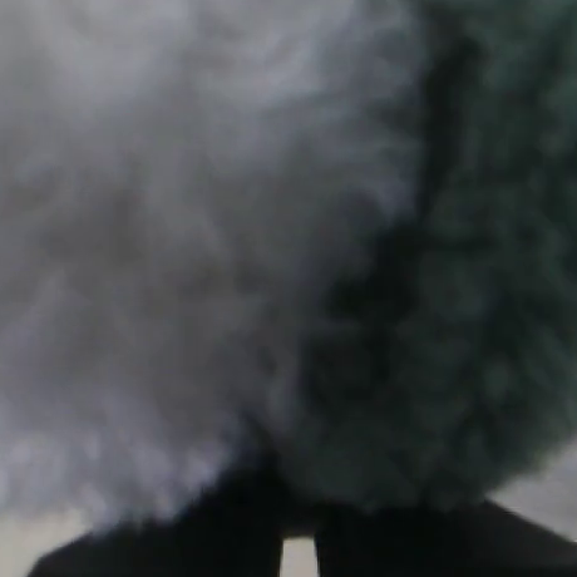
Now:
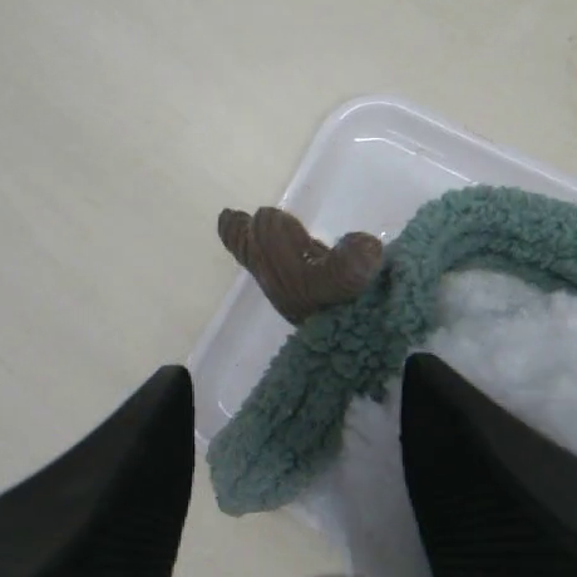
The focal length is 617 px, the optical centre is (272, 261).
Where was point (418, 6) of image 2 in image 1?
out of view
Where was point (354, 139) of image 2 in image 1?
out of view
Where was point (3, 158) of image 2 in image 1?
out of view
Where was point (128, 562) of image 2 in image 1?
on the gripper
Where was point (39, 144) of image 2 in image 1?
out of view
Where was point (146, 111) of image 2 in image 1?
out of view
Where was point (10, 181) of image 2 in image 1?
out of view
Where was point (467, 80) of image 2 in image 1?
out of view
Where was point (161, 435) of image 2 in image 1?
on the gripper
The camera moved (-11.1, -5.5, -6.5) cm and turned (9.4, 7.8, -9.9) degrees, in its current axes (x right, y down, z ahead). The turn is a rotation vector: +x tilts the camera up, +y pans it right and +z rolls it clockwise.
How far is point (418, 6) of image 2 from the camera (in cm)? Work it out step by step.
Match in image 1: out of view, so can't triangulate
Estimated depth ~ 31.4 cm
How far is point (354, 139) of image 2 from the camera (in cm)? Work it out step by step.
Match in image 1: out of view, so can't triangulate
Estimated depth ~ 31.0 cm
